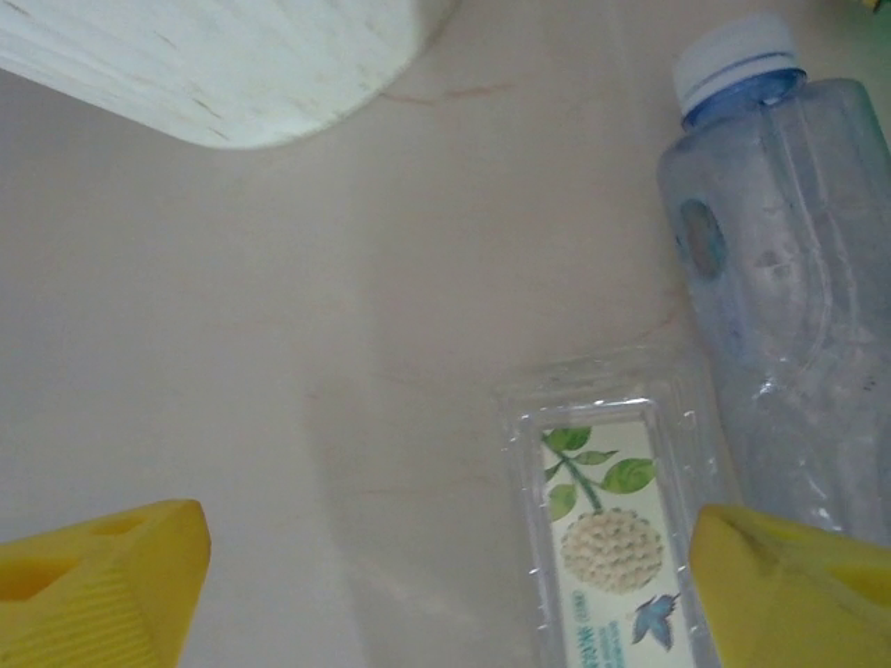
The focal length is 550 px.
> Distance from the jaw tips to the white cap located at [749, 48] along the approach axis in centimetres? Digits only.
10.1
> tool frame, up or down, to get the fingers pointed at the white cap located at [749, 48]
up
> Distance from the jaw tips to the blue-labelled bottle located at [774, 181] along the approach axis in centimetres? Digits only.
7.7
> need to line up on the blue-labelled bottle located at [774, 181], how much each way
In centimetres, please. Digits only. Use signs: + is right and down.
[8.5, -4.4]
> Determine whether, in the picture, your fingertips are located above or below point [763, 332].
Below
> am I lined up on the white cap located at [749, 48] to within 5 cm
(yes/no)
No
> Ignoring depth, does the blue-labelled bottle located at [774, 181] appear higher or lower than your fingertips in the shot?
Higher
